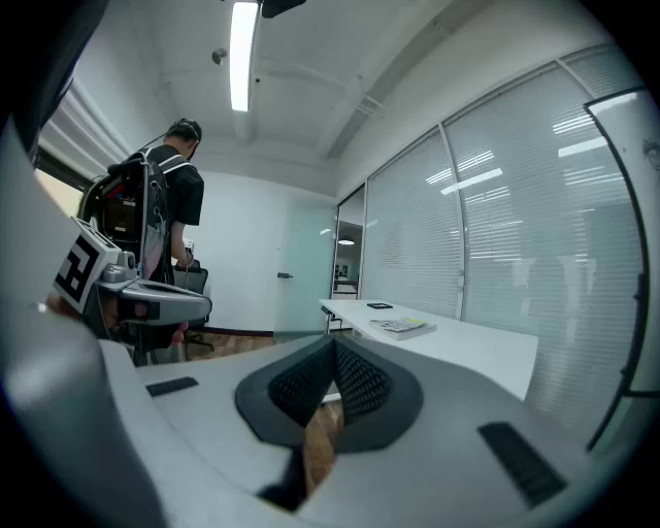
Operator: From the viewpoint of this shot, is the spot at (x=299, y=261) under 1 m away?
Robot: No
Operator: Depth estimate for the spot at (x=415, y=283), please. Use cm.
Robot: About 107 cm
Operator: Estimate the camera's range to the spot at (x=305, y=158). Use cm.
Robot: About 246 cm
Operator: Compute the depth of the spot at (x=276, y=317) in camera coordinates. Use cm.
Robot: About 217 cm
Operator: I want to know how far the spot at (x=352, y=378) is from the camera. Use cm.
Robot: About 8 cm
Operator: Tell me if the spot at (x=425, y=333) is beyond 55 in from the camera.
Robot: No
